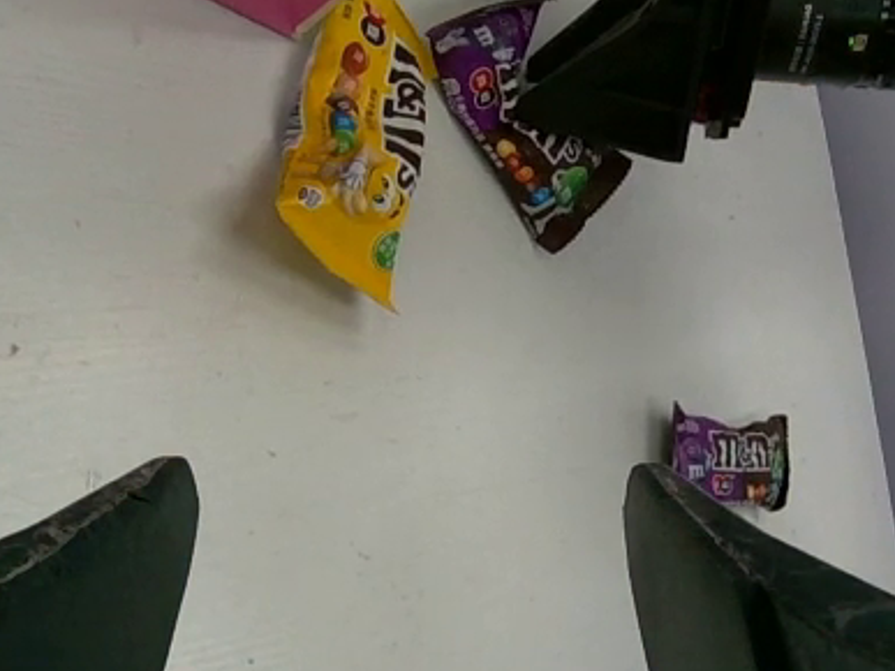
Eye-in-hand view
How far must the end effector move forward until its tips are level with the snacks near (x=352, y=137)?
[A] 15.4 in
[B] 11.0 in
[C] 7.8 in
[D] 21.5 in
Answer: C
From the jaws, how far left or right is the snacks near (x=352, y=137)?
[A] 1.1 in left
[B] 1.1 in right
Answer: A
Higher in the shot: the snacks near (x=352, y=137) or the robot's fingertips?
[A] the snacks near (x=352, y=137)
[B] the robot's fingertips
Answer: A
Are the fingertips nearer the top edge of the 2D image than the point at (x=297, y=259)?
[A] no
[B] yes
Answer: A
